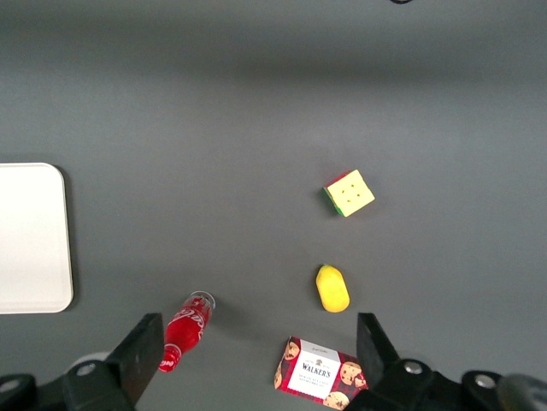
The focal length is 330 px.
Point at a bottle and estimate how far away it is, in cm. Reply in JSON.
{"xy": [185, 329], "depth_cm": 47.6}
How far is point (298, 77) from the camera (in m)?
0.562
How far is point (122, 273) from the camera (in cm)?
58.7
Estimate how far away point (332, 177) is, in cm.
57.9
